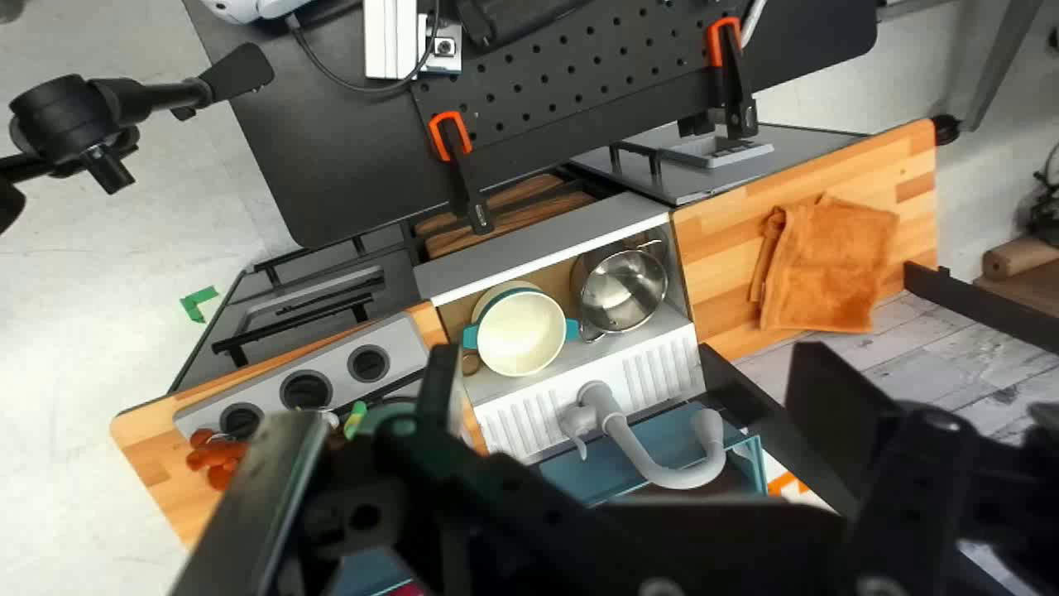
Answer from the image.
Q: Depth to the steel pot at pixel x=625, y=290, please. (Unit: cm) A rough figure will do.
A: 87 centimetres
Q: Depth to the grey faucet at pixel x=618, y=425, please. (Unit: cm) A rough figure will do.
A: 78 centimetres
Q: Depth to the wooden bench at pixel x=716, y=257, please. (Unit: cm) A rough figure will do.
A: 81 centimetres
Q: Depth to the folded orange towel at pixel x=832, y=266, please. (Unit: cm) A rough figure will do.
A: 84 centimetres
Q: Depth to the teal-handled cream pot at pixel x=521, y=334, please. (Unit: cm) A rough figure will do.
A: 85 centimetres
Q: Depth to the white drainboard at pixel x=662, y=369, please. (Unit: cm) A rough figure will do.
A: 84 centimetres
